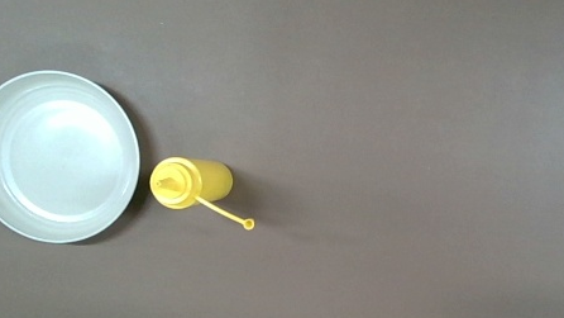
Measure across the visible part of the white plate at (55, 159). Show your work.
Real span ≈ 19.8 cm
Edge pixels: (53, 71), (53, 242)
Apparent span = 242 - 71 = 171 px
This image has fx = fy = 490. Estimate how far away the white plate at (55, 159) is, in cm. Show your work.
Distance = focal length * real span / apparent span = 490 * 19.8 / 171 = 56.7 cm
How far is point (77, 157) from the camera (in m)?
0.58
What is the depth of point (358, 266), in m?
0.60
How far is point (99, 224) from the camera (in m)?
0.57
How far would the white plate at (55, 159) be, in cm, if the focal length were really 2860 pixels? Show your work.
Distance = focal length * real span / apparent span = 2860 * 19.8 / 171 = 331.2 cm
